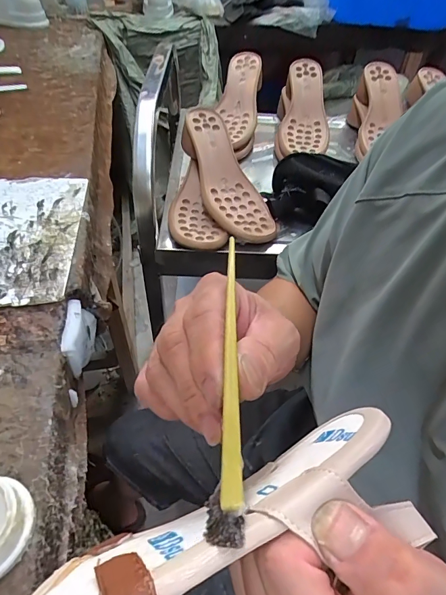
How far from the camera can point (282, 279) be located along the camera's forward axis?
428 mm

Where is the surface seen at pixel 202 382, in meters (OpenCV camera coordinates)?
(-0.009, 0.035, 0.160)

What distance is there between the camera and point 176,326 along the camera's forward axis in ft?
0.589

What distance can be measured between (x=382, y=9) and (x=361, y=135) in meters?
1.010

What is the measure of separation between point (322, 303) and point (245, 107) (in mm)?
535

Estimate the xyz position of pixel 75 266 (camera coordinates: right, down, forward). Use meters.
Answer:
(-0.208, -0.044, 0.541)

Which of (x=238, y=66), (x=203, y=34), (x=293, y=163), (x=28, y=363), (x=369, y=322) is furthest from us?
(x=203, y=34)

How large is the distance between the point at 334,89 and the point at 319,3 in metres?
0.330

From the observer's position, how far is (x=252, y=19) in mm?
1461

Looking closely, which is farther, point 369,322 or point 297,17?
point 297,17

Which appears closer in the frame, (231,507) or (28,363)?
(231,507)

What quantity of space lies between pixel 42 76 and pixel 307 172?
0.826m

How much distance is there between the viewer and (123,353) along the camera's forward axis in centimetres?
102.6

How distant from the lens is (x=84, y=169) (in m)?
0.715

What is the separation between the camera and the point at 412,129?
0.931 ft

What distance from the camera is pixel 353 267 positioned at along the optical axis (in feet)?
1.057

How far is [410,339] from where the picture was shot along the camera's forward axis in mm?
274

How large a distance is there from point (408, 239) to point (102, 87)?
1025 millimetres

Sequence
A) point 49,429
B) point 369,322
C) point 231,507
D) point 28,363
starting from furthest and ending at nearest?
1. point 28,363
2. point 49,429
3. point 369,322
4. point 231,507

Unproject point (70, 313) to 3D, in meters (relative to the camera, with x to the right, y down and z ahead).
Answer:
(-0.198, 0.021, 0.499)

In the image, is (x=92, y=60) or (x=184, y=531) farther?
(x=92, y=60)

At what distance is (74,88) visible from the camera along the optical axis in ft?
3.120

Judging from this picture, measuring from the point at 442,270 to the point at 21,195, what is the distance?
0.638 m
